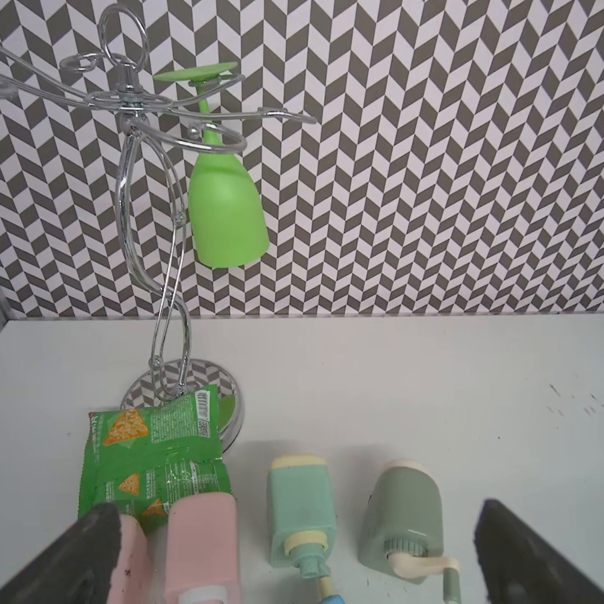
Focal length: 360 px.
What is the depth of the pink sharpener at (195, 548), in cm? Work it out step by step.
True size ≈ 5.2 cm
Endpoints: (166, 548), (238, 548)
Size in the image = 238 - 166 = 72 px
Distance from the camera = focal length × true size / size in the image = 360 × 5.2 / 72 = 26.0 cm
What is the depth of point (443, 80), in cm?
42.8
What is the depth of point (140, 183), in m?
0.472
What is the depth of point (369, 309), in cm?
63.7
